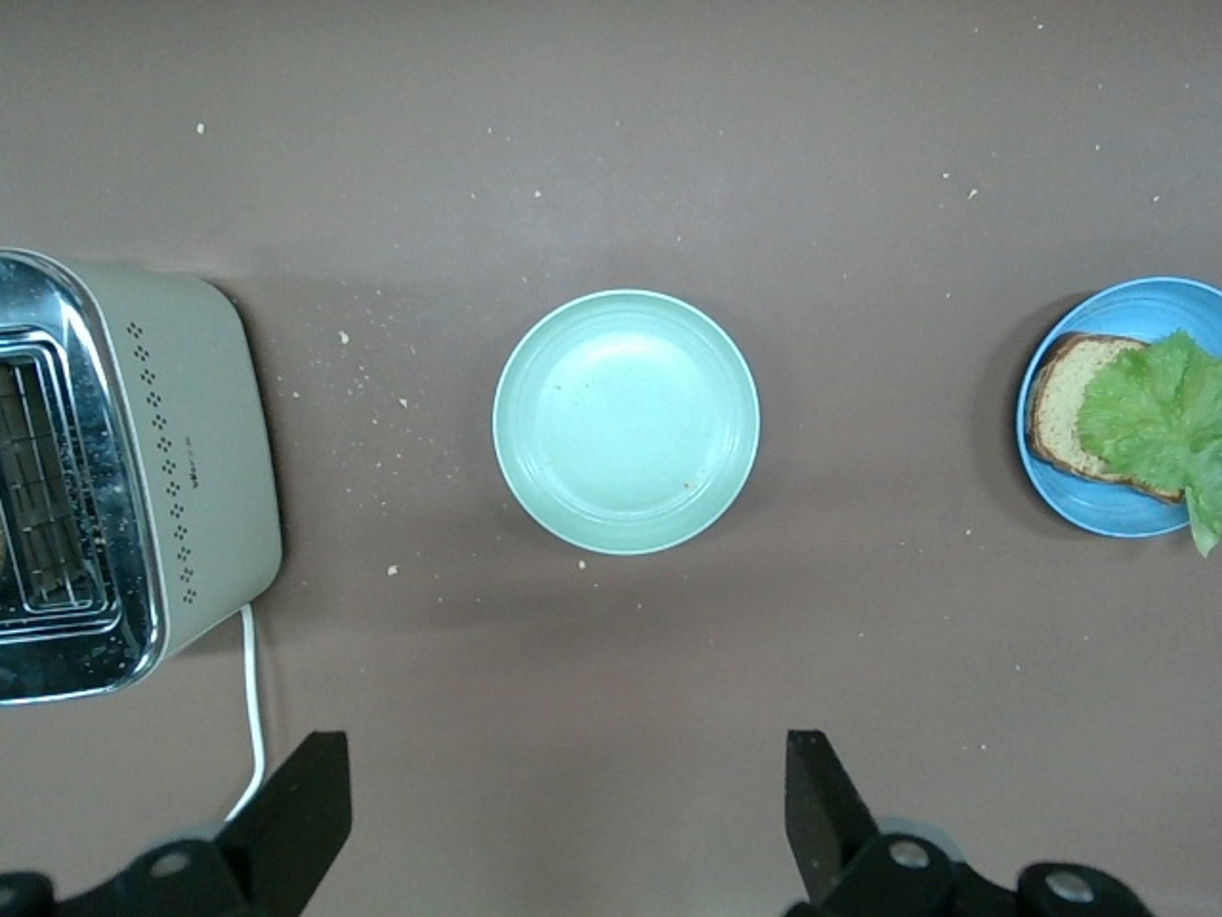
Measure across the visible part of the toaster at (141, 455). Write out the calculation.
Physical size ≈ 24.1 cm
Opposite edges: (141, 270), (141, 679)
Size in the image = 679 - 270 = 409 px
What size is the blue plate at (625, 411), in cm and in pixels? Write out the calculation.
Physical size ≈ 19.8 cm
Opposite edges: (493, 422), (758, 422)
Size in the image = 758 - 493 = 265 px
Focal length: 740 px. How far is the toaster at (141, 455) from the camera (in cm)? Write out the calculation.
Depth = focal length · physical size / size in the image = 740 · 24.1 / 409 = 43.6 cm
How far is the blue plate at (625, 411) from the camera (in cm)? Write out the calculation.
Depth = focal length · physical size / size in the image = 740 · 19.8 / 265 = 55.3 cm
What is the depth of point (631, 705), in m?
0.61
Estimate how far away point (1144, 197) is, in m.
0.55
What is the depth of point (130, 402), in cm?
39.9
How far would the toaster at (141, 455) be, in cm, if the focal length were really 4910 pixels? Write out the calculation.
Depth = focal length · physical size / size in the image = 4910 · 24.1 / 409 = 289.3 cm
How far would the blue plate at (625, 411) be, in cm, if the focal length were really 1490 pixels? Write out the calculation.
Depth = focal length · physical size / size in the image = 1490 · 19.8 / 265 = 111.3 cm
